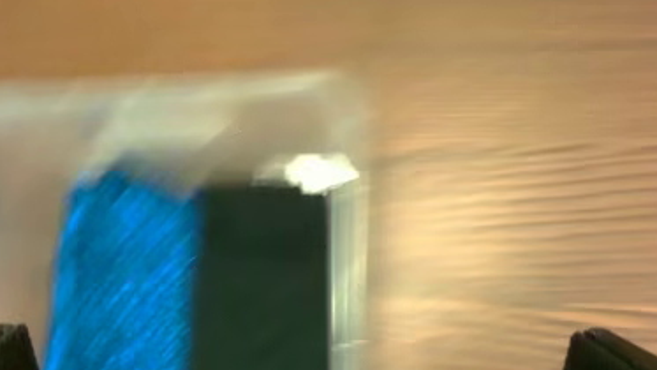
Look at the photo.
**Range to the spot at pixel (x=240, y=74)? Answer in cm. Answer in JSON.**
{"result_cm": 50.3}

**What's the distance to the spot at pixel (x=71, y=30) from the camera position? Answer in cm. Answer in JSON.**
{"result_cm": 54.0}

**Between the spot at pixel (x=67, y=268) and the spot at pixel (x=134, y=11), which is further from where the shot was taken? Answer in JSON.**
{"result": "spot at pixel (x=134, y=11)"}

**Quick one: the spot at pixel (x=199, y=252) or the spot at pixel (x=499, y=83), which is farther out from the camera? Answer in JSON.**
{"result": "spot at pixel (x=499, y=83)"}

**please estimate depth for the spot at pixel (x=476, y=332)
Answer in cm. Answer in JSON.**
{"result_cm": 42.7}

